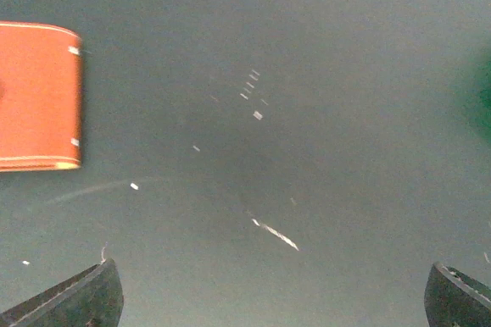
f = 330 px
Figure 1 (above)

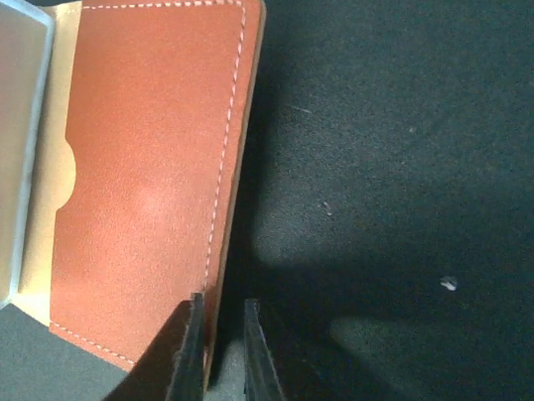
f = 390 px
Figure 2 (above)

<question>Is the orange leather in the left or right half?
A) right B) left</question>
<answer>B) left</answer>
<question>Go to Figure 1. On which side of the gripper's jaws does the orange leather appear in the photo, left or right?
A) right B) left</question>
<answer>B) left</answer>
